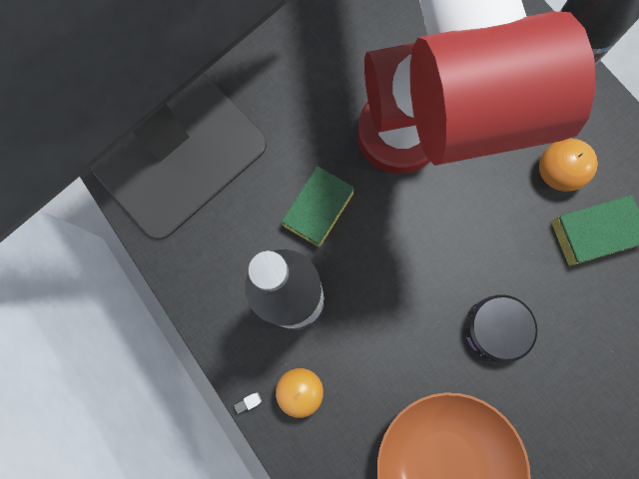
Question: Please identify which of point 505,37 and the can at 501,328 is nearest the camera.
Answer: In this photo, of point 505,37 and the can at 501,328, the one closer to the camera is point 505,37.

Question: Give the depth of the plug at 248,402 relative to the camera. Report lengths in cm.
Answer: From where the picture was taken, the plug at 248,402 is about 64.8 centimeters away.

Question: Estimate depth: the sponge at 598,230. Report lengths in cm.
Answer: The sponge at 598,230 appears at a camera distance of 66.2 centimeters.

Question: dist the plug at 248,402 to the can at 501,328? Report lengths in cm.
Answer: Measured point to point, the plug at 248,402 and the can at 501,328 are 33.8 centimeters apart.

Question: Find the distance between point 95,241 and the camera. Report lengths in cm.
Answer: In this image, the depth of point 95,241 is roughly 133.5 centimeters.

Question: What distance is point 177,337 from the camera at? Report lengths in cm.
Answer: Point 177,337 is at a depth of 135.8 centimeters.

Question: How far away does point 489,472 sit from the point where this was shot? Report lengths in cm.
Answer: From the viewpoint of this photo, point 489,472 is 62.7 centimeters away.

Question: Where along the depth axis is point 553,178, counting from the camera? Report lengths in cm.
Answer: The camera sees point 553,178 at a depth of 66.6 centimeters.

